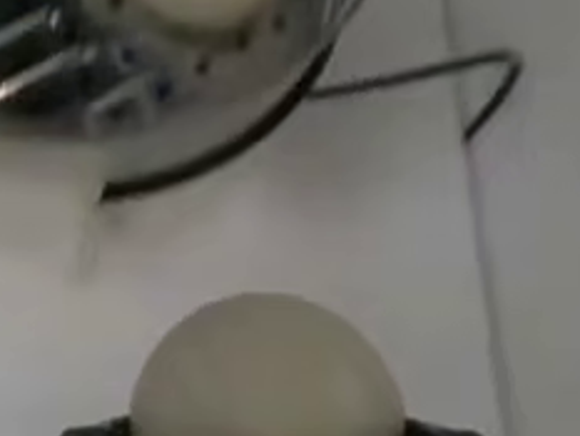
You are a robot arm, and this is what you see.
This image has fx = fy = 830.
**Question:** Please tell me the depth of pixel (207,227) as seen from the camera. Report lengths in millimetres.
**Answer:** about 519 mm

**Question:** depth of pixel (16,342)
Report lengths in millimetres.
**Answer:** about 459 mm

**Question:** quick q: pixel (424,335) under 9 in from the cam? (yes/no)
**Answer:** no

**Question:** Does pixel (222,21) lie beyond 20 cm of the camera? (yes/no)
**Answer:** yes

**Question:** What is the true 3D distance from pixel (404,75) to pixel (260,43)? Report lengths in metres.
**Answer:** about 0.227 m

